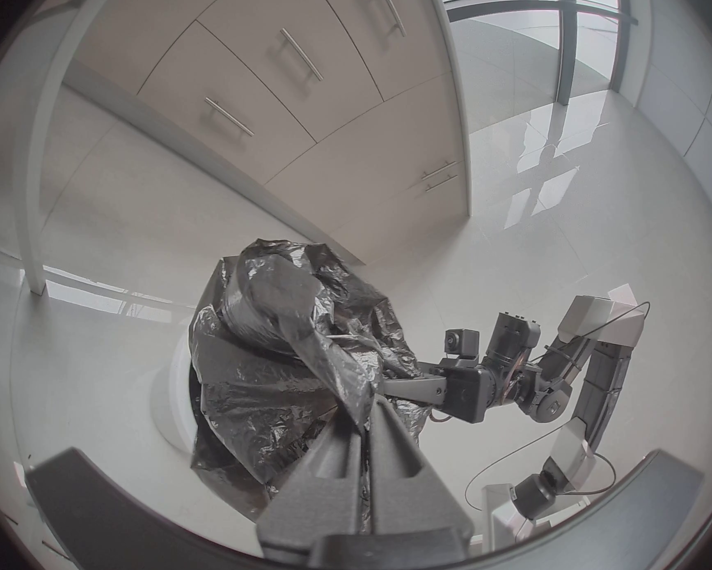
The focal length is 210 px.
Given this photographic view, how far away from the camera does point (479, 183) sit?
1088mm

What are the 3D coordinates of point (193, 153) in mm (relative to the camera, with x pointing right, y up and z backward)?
(-497, 400, -489)

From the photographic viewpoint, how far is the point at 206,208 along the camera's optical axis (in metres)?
0.522

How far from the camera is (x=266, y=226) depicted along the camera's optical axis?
75.8 centimetres

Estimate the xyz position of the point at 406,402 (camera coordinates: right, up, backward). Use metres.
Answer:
(0.047, -0.110, -0.179)

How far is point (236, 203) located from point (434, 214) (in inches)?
35.18

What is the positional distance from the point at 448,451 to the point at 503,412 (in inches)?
13.15

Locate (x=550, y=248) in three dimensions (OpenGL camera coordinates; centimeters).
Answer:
(99.0, 18.9, -83.5)

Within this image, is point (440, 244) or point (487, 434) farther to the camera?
point (440, 244)

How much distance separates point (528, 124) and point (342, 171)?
149.3 centimetres

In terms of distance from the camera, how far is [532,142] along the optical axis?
96.4 cm

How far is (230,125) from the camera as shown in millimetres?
423

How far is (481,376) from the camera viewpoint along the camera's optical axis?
0.163 meters

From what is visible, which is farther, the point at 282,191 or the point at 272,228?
the point at 272,228

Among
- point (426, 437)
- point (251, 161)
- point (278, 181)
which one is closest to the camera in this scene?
point (251, 161)

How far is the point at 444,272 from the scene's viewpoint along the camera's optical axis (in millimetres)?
1077

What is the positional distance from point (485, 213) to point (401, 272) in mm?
588

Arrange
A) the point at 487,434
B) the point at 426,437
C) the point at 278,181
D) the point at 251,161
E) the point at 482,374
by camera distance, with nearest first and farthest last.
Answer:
the point at 482,374, the point at 251,161, the point at 278,181, the point at 487,434, the point at 426,437

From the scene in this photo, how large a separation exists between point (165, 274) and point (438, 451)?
1288mm

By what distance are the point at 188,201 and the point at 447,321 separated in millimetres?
1149

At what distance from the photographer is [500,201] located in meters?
1.008

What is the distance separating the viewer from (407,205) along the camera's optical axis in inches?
35.45
